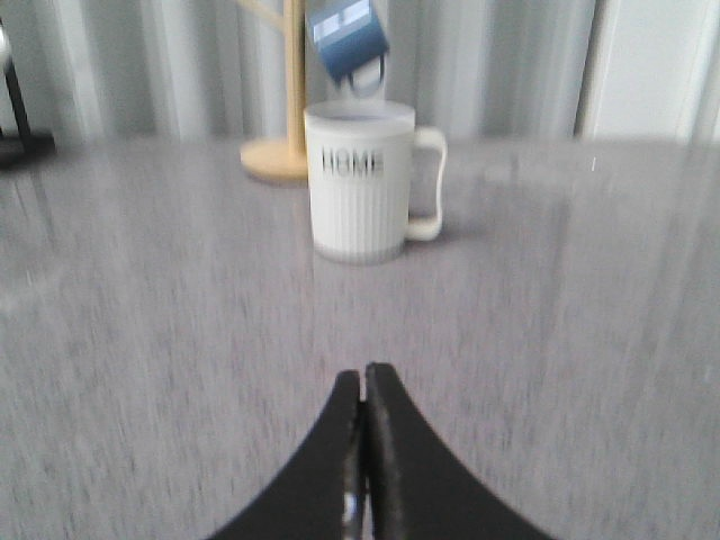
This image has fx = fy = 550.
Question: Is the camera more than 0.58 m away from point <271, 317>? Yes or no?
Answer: no

